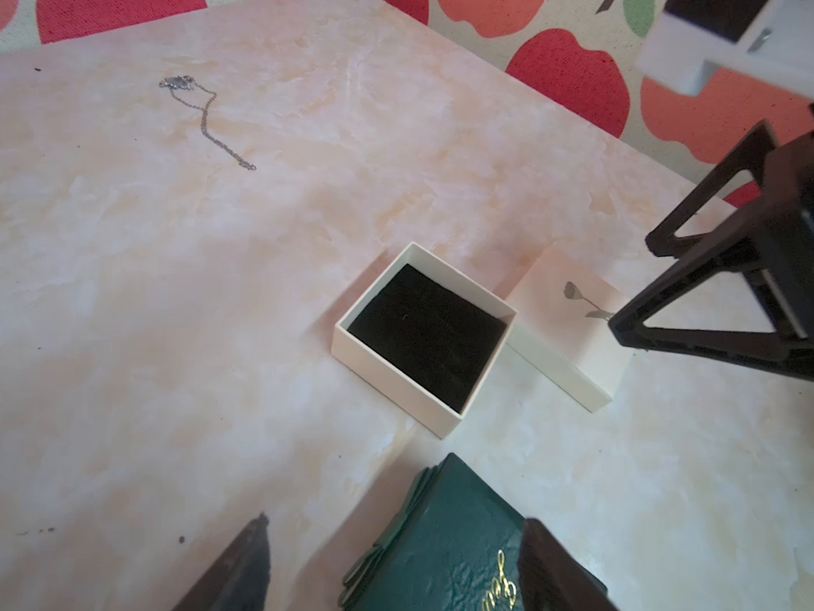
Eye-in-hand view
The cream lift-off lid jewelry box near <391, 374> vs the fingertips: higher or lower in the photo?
higher
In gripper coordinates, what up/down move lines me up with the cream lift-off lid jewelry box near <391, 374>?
down: 3.6 cm
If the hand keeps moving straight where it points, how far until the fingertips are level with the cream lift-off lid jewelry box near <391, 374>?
11.5 cm
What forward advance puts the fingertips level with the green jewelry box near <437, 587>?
2.9 cm
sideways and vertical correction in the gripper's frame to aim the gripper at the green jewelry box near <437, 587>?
right: 1.6 cm and down: 7.3 cm
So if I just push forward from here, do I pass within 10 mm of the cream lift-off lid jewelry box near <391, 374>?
no
